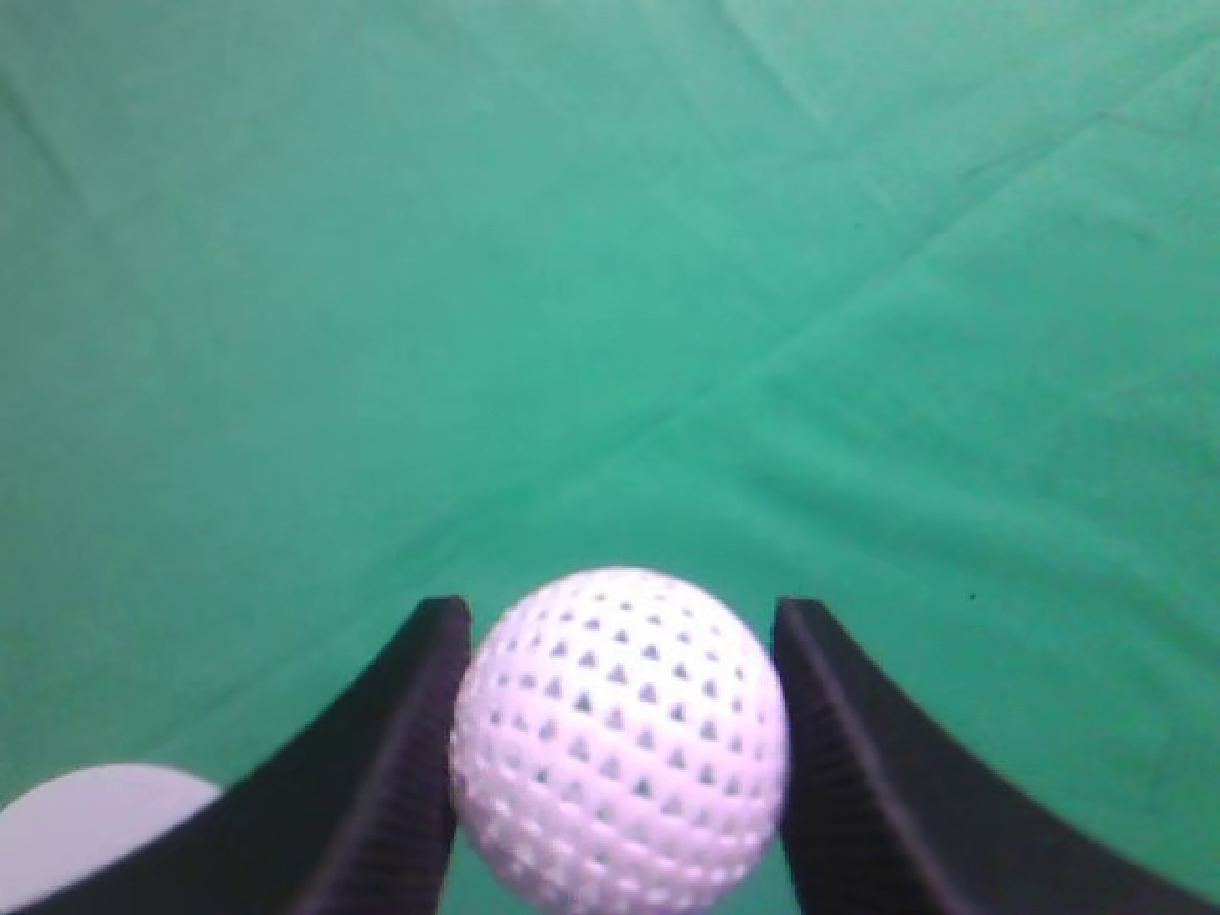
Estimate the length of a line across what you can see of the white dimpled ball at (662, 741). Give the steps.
True span: about 3.5 cm
Endpoints: (452, 741), (786, 741)
Span in pixels = 786 - 452 = 334 px
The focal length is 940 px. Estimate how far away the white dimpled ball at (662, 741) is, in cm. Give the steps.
Distance from the camera = focal length * true span / span in pixels = 940 * 3.5 / 334 = 9.9 cm
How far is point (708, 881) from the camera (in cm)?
9.4
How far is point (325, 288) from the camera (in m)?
0.321
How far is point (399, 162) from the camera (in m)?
0.319
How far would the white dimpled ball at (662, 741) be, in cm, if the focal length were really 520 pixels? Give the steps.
Distance from the camera = focal length * true span / span in pixels = 520 * 3.5 / 334 = 5.4 cm
